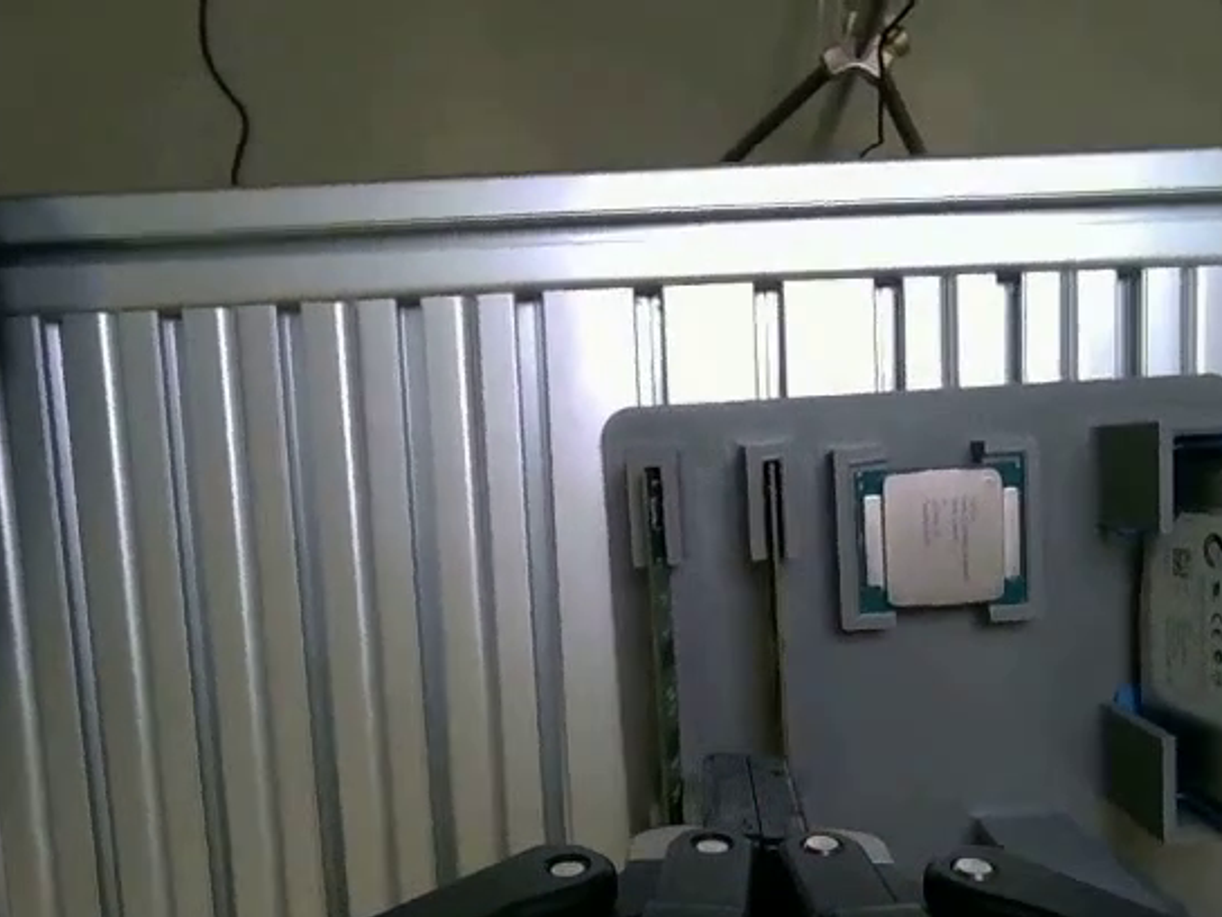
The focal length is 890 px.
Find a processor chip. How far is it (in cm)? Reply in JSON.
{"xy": [946, 511], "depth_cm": 27.6}
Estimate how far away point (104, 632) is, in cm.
30.2
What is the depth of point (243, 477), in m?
0.298
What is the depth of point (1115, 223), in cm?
29.1
